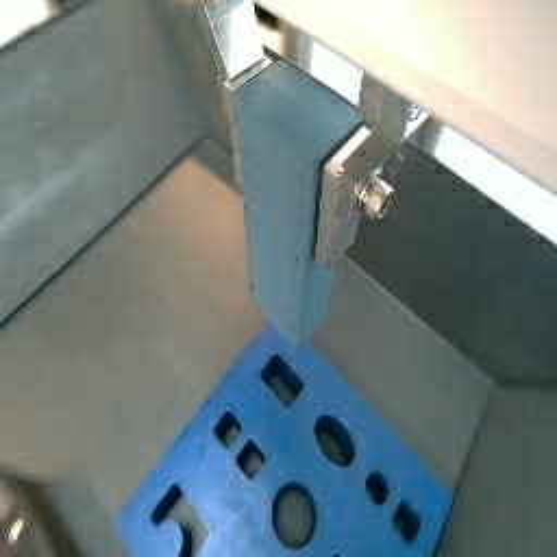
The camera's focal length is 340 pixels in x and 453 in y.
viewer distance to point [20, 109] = 43.2 centimeters
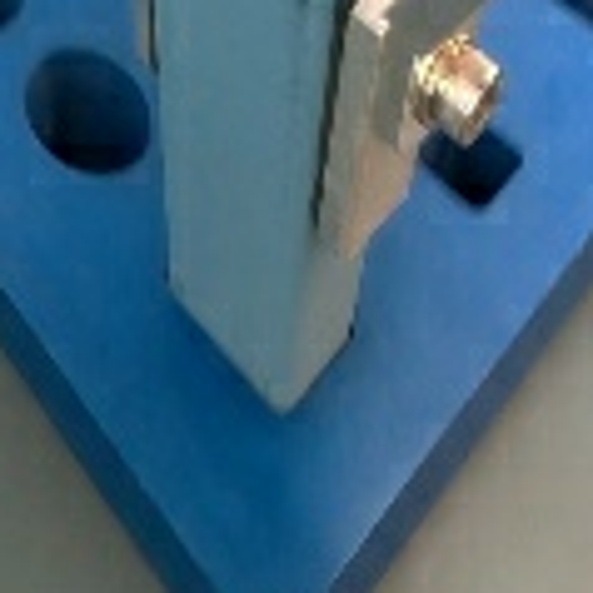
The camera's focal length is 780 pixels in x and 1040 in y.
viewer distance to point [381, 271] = 20.2 centimeters
